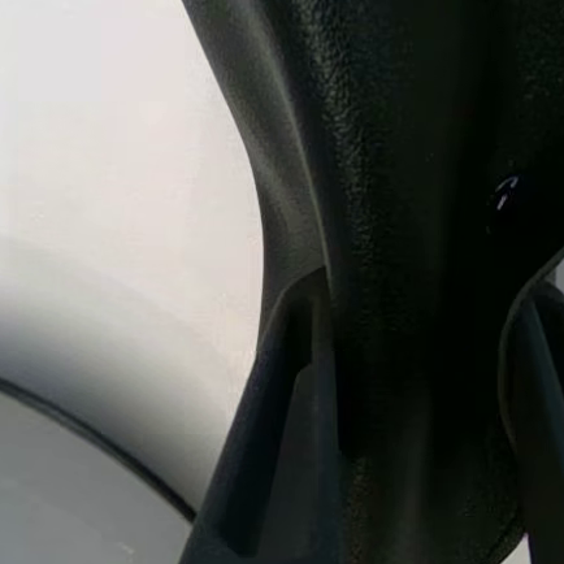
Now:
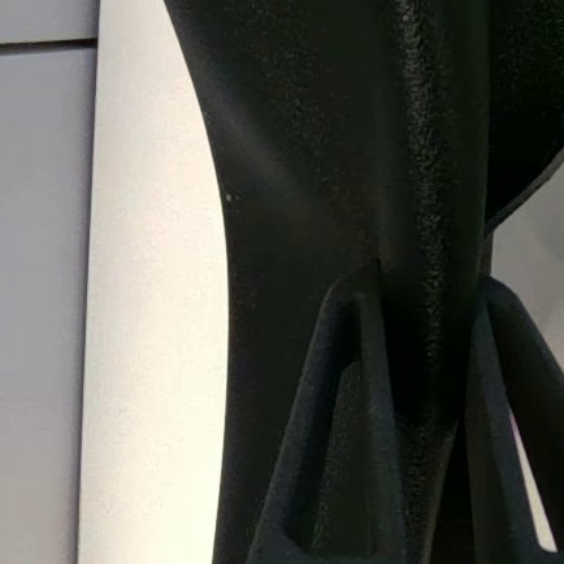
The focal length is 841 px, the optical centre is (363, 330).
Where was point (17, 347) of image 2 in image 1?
out of view
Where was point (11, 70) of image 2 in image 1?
out of view
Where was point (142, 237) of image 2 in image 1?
out of view
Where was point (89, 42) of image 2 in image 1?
out of view
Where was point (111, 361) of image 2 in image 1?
out of view
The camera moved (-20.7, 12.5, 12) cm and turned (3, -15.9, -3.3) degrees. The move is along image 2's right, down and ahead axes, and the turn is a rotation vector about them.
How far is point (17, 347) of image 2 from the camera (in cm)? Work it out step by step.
Match in image 1: out of view, so can't triangulate
Depth by eye ≈ 29.1 cm
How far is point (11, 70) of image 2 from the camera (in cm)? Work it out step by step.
Match in image 1: out of view, so can't triangulate
Depth by eye ≈ 24.7 cm
